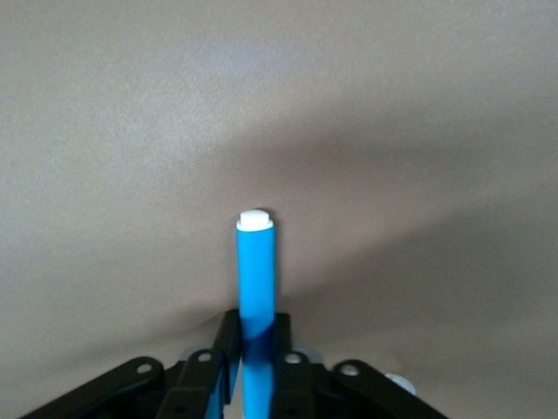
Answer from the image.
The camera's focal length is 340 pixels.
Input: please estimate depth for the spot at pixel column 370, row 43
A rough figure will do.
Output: About 13 centimeters from the camera.
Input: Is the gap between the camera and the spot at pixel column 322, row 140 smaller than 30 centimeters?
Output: Yep.
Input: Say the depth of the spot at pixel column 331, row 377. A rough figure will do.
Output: The depth is 11 centimeters.
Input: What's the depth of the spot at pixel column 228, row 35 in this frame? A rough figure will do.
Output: Its depth is about 13 centimeters.
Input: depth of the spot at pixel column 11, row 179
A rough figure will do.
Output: I'd estimate 15 centimeters.
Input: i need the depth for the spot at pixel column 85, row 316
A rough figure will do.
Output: The spot at pixel column 85, row 316 sits about 16 centimeters away.
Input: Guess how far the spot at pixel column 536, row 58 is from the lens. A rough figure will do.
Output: 13 centimeters from the camera.
